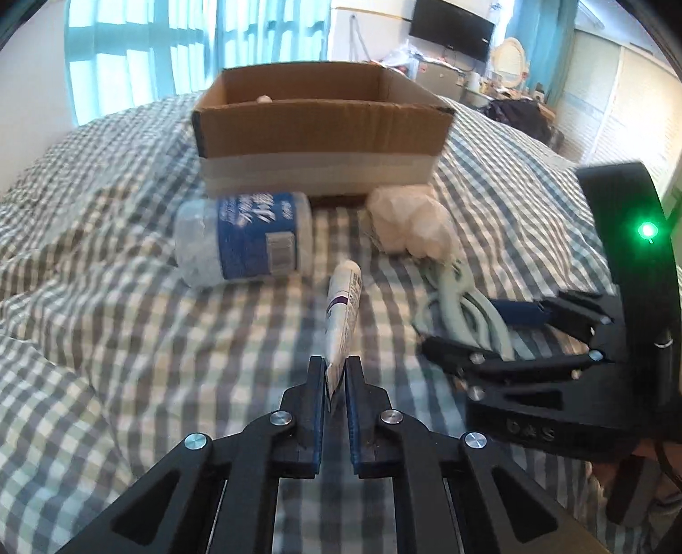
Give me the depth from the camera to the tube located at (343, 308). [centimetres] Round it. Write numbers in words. fourteen centimetres
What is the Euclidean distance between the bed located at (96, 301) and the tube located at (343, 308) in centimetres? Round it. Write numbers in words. seventeen centimetres
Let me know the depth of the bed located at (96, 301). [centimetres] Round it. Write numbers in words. fourteen centimetres
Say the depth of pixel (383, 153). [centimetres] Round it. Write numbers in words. twenty-two centimetres
